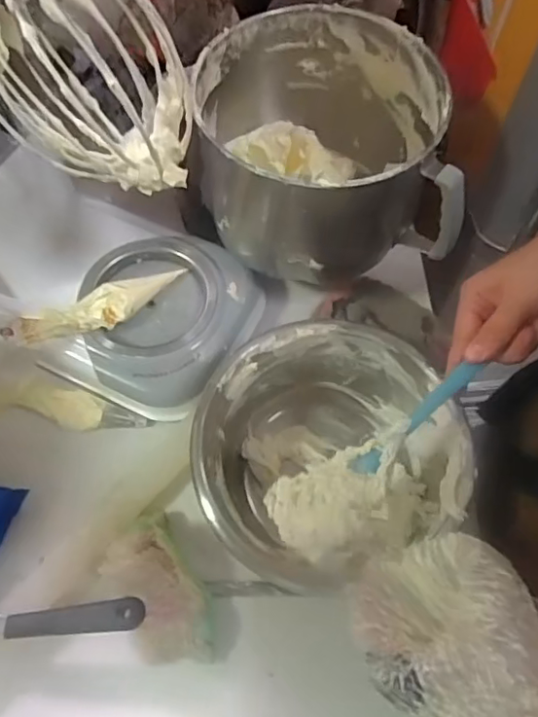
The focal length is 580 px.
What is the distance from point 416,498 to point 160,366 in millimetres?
274

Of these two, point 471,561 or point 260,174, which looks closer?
point 471,561

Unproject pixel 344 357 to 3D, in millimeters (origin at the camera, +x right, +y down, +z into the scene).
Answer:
(73, -1, 559)

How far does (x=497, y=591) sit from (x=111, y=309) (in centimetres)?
42.5

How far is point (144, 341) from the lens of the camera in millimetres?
596

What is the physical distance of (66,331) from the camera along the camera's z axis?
57.1 cm

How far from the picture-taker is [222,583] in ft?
1.731

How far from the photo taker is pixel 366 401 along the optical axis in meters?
0.596

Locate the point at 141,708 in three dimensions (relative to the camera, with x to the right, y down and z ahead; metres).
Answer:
(-0.105, 0.288, 0.481)

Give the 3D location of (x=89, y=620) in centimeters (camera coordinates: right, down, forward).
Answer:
(-14.3, 20.9, 46.6)

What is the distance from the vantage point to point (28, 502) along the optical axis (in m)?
0.541

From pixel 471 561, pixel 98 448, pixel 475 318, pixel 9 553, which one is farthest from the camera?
pixel 98 448

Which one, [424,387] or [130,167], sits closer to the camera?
[130,167]

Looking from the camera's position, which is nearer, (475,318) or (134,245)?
(475,318)

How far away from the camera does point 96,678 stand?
1.601ft

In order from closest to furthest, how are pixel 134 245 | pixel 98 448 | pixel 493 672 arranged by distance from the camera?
pixel 493 672, pixel 98 448, pixel 134 245

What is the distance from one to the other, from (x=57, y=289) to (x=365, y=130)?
382 millimetres

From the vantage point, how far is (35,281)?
1.966 feet

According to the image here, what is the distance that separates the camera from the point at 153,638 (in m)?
0.479

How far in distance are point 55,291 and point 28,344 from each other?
7.9 cm

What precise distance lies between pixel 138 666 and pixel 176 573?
0.081 m

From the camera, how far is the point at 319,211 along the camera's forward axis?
1.584 ft

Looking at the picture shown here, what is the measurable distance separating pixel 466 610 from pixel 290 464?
239 mm
